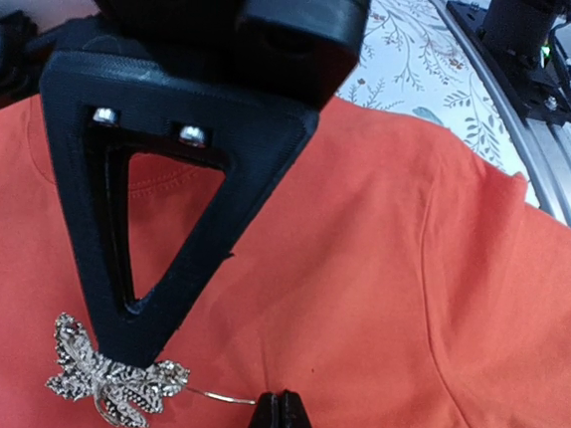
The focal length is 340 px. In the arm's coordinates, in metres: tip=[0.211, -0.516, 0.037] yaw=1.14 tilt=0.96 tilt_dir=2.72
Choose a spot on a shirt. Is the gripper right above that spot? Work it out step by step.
Shirt: at (395, 290)
Going straight down, the gripper lands at: (281, 406)
Gap right in the picture ≈ 0.049 m
Gap up in the picture ≈ 0.046 m
Picture right, in the arm's axes = (cos(yaw), sin(yaw)) = (cos(1.14), sin(1.14)) = (0.418, 0.909)
Picture up, in the arm's axes = (-sin(yaw), cos(yaw)) = (-0.909, 0.418)
Move = gap right * picture right + gap up * picture up = 0.049 * (0.418, 0.909) + 0.046 * (-0.909, 0.418) = (-0.021, 0.064) m
New position = tip + move = (0.211, -0.516) + (-0.021, 0.064) = (0.190, -0.452) m
Distance to move = sqrt((-0.021)^2 + 0.064^2) = 0.067 m
Lined up (within 0.02 m)? 0.067 >= 0.02, so no
